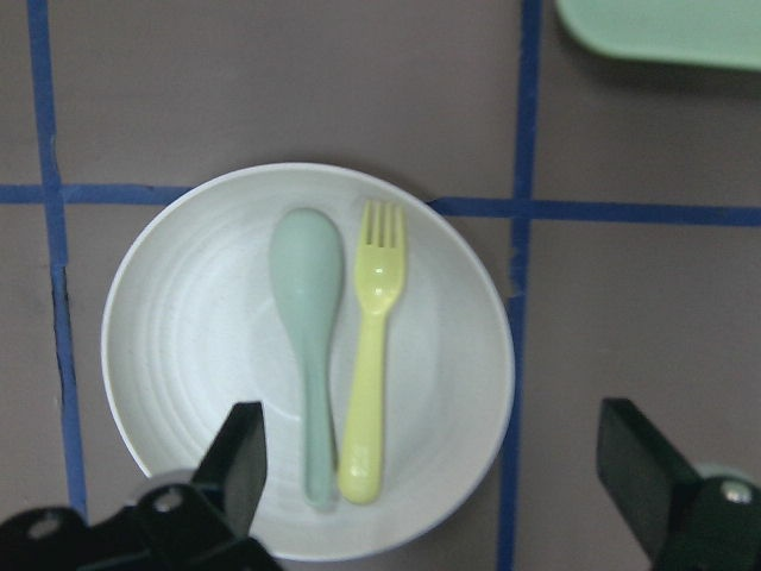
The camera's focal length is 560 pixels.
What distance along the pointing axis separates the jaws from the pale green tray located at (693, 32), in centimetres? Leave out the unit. 14.0
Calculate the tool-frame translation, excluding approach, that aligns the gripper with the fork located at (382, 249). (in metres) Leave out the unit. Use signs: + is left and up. (0.018, 0.031)
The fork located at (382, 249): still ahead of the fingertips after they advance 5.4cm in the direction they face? Yes
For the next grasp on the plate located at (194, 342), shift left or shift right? left
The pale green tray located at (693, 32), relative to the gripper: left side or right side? right
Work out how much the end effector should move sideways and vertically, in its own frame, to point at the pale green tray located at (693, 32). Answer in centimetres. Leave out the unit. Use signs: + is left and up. (-13.1, 13.4)
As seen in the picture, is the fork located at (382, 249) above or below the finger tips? Above
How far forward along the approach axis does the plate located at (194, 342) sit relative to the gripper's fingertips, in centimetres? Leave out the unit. 12.7
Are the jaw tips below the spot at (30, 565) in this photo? No
